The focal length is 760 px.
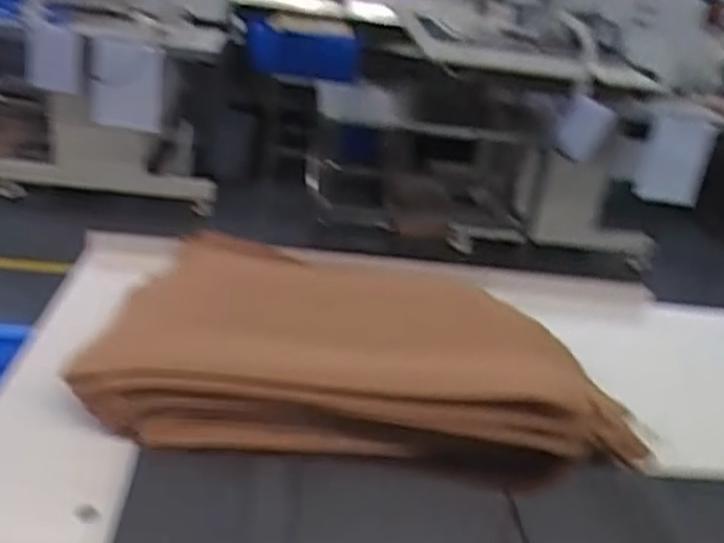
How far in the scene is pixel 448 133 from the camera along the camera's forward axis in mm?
2811

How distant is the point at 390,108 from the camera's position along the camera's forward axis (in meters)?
2.77

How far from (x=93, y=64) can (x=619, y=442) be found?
2.43 m

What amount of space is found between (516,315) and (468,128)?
223.9cm

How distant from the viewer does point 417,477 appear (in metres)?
0.51

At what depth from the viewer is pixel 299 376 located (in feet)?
1.73

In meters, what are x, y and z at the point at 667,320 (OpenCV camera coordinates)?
(0.338, 0.054, 0.834)

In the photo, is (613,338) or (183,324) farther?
(613,338)

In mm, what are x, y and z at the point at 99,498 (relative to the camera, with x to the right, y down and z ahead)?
(-159, 137, 456)

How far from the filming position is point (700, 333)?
0.82m

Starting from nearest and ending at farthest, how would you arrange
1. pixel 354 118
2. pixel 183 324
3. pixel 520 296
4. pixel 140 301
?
1. pixel 183 324
2. pixel 140 301
3. pixel 520 296
4. pixel 354 118

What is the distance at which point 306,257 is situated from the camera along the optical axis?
0.76 m

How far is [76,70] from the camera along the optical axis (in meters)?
2.63

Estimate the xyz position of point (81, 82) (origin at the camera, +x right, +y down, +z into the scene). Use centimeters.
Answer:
(-101.1, -68.2, 272.2)

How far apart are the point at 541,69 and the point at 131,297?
2274mm

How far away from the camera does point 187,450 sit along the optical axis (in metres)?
0.49

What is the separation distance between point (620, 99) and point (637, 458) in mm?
2439

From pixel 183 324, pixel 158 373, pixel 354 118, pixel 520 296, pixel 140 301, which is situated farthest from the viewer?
pixel 354 118

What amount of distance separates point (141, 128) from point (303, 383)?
2442mm

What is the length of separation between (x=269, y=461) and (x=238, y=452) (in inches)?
0.84

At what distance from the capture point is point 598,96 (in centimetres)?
274.4

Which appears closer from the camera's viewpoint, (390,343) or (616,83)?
(390,343)

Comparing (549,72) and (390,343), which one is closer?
(390,343)
